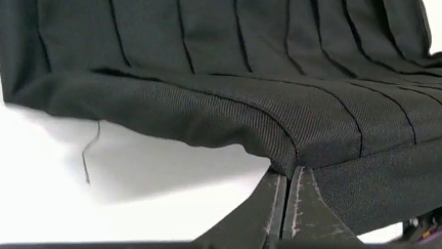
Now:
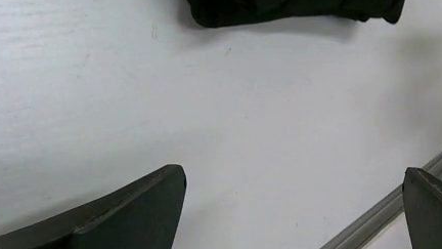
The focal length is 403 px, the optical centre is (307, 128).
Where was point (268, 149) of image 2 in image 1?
hidden
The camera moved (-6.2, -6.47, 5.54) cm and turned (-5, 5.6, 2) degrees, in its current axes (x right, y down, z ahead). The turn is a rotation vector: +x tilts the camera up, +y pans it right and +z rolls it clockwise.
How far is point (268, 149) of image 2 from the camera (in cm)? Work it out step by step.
In image 1: hidden, so can't triangulate
Depth ≈ 29.5 cm
